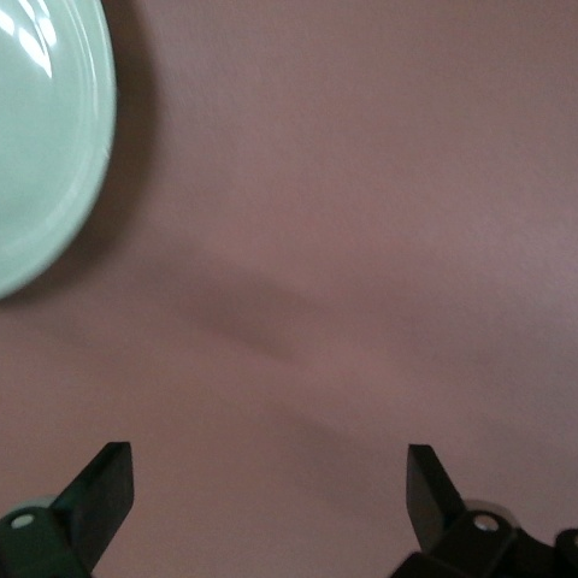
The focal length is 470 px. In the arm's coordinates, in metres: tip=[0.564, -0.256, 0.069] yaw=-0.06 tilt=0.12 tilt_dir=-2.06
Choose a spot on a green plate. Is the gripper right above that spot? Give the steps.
Green plate: pixel (12, 121)
Going straight down, the gripper lands at: (286, 385)
Error right in the image ~ -0.124 m
Error up in the image ~ 0.132 m
Image right, in the arm's axes = (cos(yaw), sin(yaw)) = (cos(-0.06), sin(-0.06)) = (0.998, -0.060)
Image up, in the arm's axes = (-sin(yaw), cos(yaw)) = (0.060, 0.998)
Move = error right * image right + error up * image up = -0.124 * (0.998, -0.060) + 0.132 * (0.060, 0.998) = (-0.116, 0.139) m
Goal = tip + move = (0.564, -0.256) + (-0.116, 0.139) = (0.448, -0.117) m
Distance to move = sqrt((-0.116)**2 + 0.139**2) = 0.181 m
Lined up (within 0.02 m)? 0.181 >= 0.02, so no
